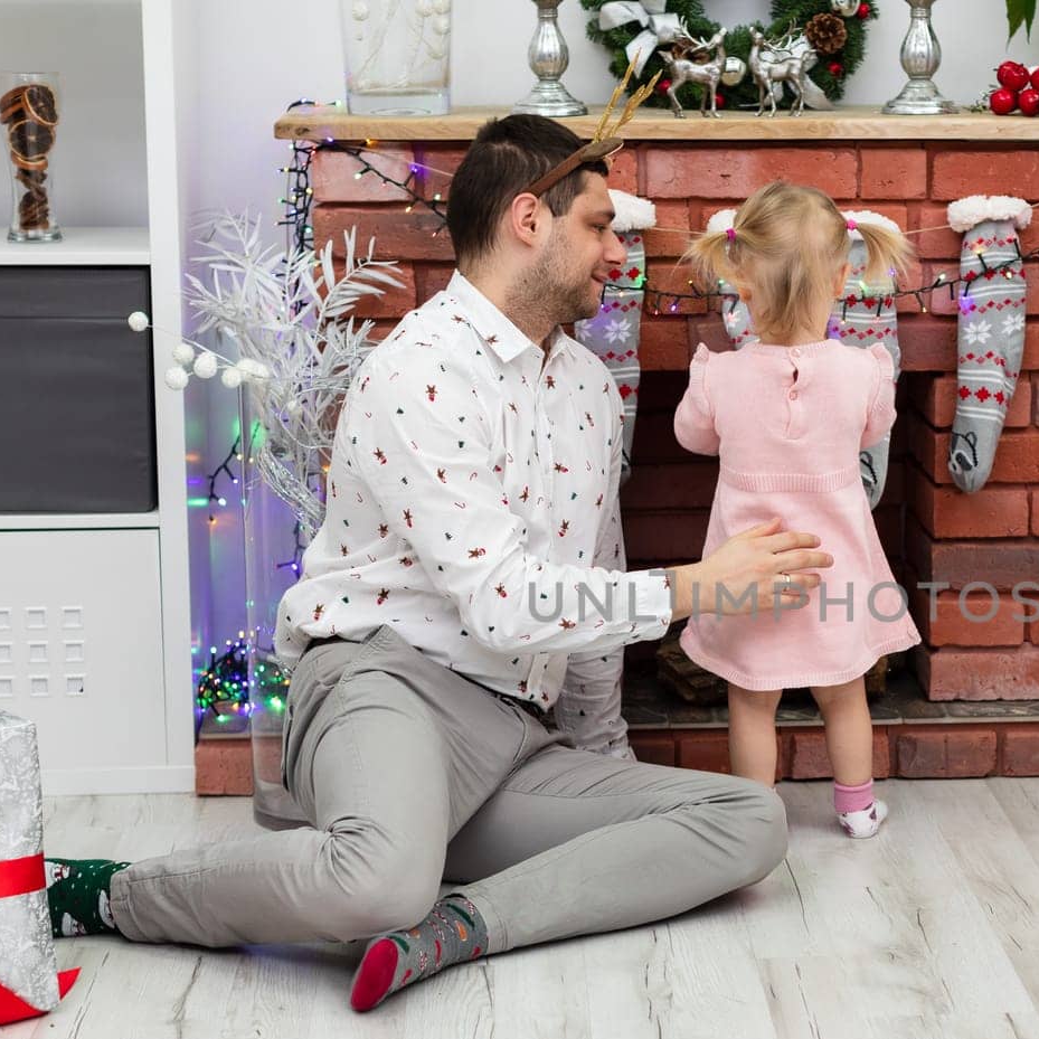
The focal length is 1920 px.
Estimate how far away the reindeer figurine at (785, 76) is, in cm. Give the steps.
Edge pixels: (758, 27), (758, 113)
Real size ≈ 13.1 cm
Apparent size = 113 − 27 = 86 px
Distance = focal length × real size ÷ apparent size = 1920 × 13.1 ÷ 86 = 292.5 cm
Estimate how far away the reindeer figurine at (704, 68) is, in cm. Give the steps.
Edge pixels: (715, 34), (714, 117)
Real size ≈ 12.6 cm
Apparent size = √((715 − 714)² + (117 − 34)²) = 83 px
Distance = focal length × real size ÷ apparent size = 1920 × 12.6 ÷ 83 = 291.5 cm
